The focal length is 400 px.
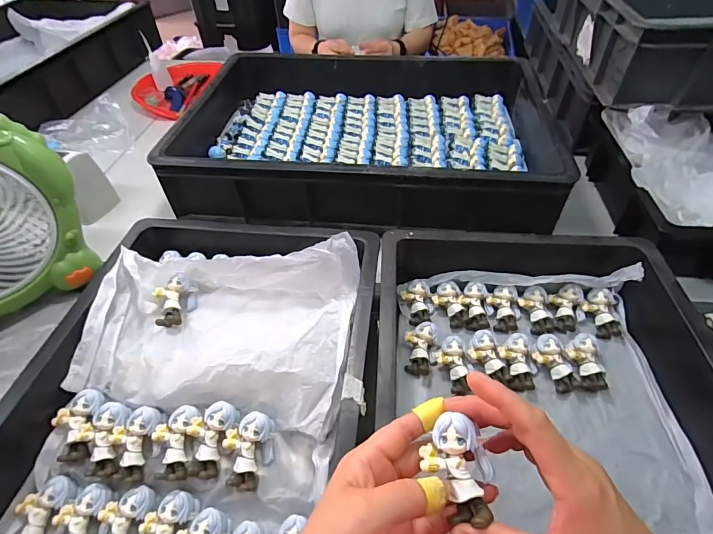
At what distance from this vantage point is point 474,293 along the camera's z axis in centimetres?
49.5

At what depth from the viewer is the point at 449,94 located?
31.02 inches

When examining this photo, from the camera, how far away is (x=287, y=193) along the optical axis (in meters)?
0.57

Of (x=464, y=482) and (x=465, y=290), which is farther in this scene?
(x=465, y=290)

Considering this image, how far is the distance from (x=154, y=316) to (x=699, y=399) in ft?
1.82

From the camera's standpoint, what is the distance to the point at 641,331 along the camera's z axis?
446 millimetres

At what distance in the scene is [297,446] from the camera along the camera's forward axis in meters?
0.37

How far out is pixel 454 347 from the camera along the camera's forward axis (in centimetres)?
44.0

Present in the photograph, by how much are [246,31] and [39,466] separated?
249.9cm

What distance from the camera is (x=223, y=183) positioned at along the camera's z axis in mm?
561

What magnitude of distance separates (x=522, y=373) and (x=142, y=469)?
38.4cm

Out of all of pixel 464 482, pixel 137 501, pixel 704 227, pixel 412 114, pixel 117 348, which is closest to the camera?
pixel 464 482

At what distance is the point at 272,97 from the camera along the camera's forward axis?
81.3 centimetres

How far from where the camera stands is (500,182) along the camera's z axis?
0.52m

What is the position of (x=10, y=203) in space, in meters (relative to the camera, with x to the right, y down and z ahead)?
(-0.402, -0.074, 0.461)

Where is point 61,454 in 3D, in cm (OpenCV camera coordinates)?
(-27.0, 17.1, 36.3)

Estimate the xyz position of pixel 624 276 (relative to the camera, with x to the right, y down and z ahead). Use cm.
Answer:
(31.7, 1.1, 46.9)

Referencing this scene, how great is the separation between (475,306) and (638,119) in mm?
387

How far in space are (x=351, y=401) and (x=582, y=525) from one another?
176mm

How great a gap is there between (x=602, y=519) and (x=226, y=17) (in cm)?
273.4

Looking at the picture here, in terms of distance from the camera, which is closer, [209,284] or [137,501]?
[137,501]

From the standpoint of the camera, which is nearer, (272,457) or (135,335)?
(272,457)

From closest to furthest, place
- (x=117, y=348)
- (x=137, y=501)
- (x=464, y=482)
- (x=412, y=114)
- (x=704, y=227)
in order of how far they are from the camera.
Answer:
(x=464, y=482)
(x=137, y=501)
(x=117, y=348)
(x=704, y=227)
(x=412, y=114)
